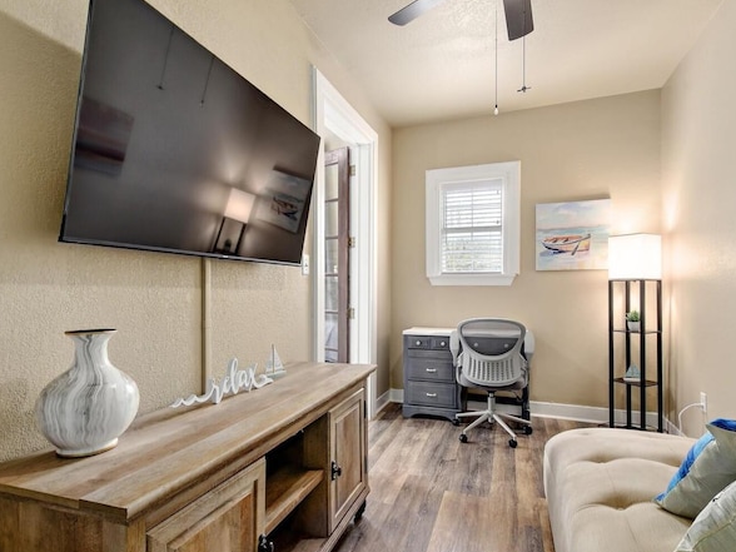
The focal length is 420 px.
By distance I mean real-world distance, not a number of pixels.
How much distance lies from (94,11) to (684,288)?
3.53 m

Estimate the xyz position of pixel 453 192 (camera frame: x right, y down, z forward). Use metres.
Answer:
(0.83, -0.81, 3.98)

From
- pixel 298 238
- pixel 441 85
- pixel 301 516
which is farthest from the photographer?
pixel 441 85

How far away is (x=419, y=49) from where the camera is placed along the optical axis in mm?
2770

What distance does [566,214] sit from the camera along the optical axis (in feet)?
11.6

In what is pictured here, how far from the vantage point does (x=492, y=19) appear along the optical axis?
8.00ft

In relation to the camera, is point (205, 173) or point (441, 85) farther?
point (441, 85)

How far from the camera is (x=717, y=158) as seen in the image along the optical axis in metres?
2.37

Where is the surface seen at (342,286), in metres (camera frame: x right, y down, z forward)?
(-0.22, 0.09, 3.63)

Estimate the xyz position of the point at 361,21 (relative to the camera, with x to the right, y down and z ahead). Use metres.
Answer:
(-0.04, -1.53, 2.49)

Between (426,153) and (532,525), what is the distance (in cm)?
318

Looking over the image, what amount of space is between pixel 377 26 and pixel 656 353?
3.17 metres

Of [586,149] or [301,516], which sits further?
[586,149]

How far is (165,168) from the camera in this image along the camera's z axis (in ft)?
4.49

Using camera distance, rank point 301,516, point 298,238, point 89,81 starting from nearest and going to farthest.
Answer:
point 89,81
point 301,516
point 298,238

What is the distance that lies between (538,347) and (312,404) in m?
2.74

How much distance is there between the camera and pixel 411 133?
13.6 ft

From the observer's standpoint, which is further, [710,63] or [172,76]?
[710,63]

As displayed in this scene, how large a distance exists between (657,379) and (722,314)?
99cm

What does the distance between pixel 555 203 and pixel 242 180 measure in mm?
2831

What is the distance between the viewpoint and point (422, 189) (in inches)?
160

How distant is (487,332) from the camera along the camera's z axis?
326 cm

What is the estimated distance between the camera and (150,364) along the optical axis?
1.48m
